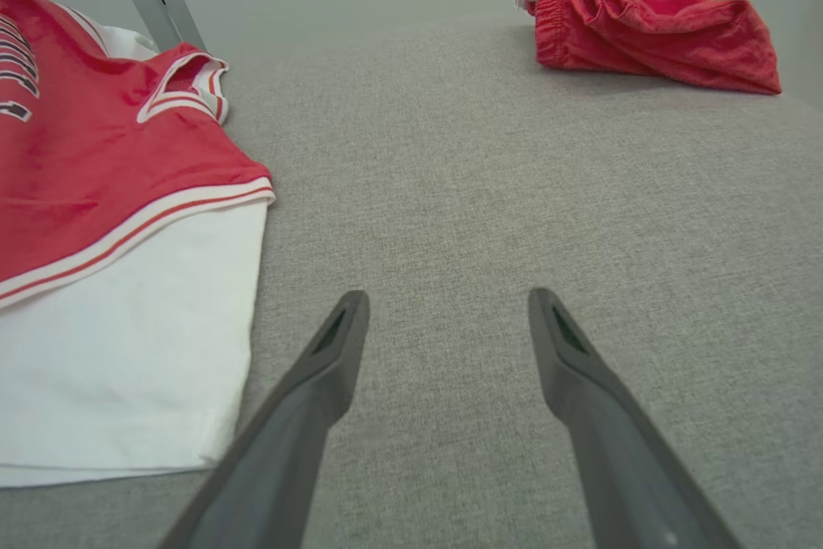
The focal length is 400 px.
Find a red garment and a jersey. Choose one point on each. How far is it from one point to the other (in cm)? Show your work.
Red garment: pixel (647, 29), depth: about 22.7 cm
Jersey: pixel (84, 153), depth: about 22.9 cm
Offset across the image: about 33.7 cm
Depth offset = 22.9 - 22.7 = 0.2 cm
Total distance = sqrt(offset across the image^2 + depth offset^2) = sqrt(33.7^2 + 0.2^2) = 33.7 cm
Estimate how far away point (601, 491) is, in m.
0.067
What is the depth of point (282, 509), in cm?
6.3
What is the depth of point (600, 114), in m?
0.241
